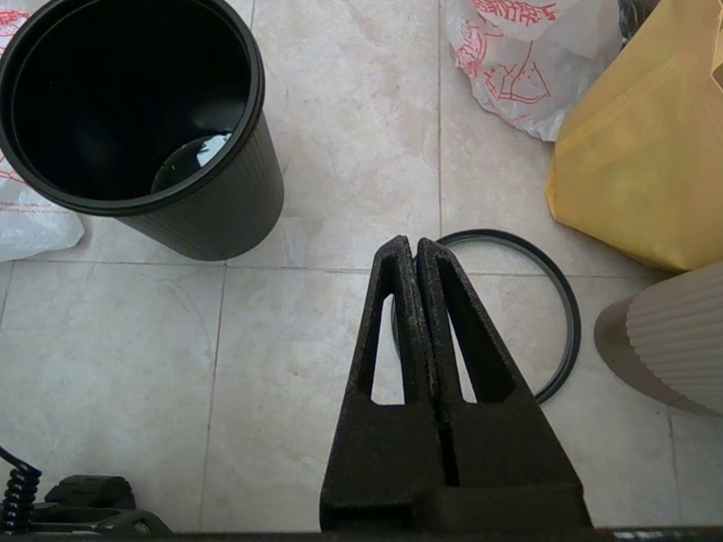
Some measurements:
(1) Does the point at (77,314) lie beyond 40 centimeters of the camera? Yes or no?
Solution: Yes.
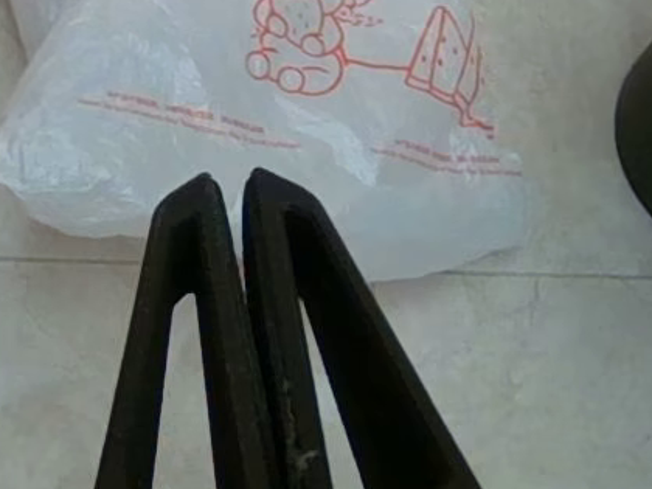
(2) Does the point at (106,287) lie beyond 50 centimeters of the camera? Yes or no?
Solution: Yes.
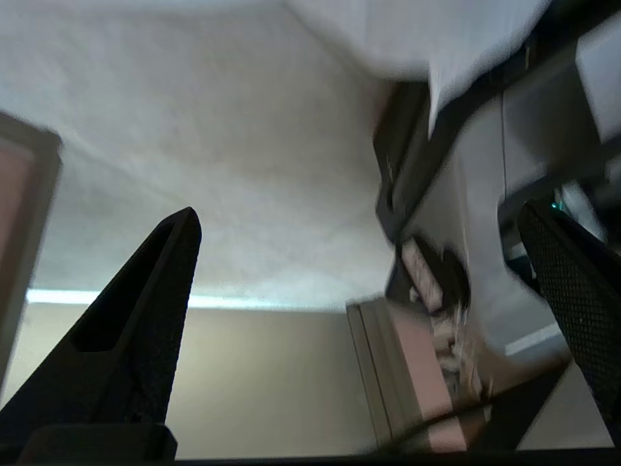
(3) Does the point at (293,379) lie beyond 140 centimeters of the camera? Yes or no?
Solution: No.
